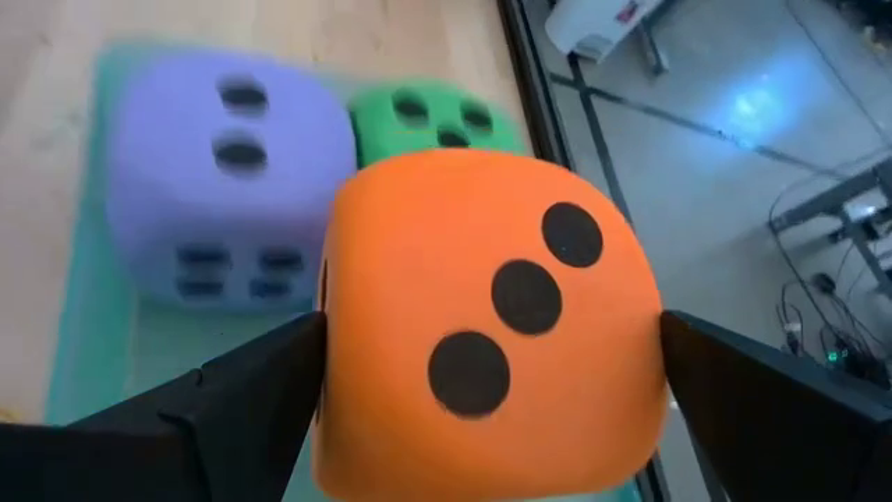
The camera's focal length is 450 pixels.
Which side edge, left or right, could the translucent green tray near (134, 342) reach only after the longer sideways trip?
[a] left [b] right
Answer: [b] right
In photo terms, if a rope tied to the translucent green tray near (134, 342) is pulled leftwards, does the translucent green tray near (134, 342) move toward the centre or away from the centre?
[a] away from the centre [b] toward the centre
Answer: [a] away from the centre
Which arrow key, left or right, moves a cursor on this image from the green die near (413, 116) toward the purple die near (230, 166)?
[a] left [b] right
Answer: [a] left
If a printer prints this photo starting from its top edge, which of the green die near (413, 116) or the orange die near (494, 395) gets printed first?
[a] the orange die [b] the green die
Answer: [b] the green die
If someone wants the gripper to touch the purple die near (230, 166), which way, right or left, should they move it in the camera's view?
[a] right [b] left
Answer: [b] left
After rotating the image 180 degrees, would the purple die near (230, 166) be shown lower than the orange die near (494, 395)?
[a] yes [b] no
Answer: [a] yes
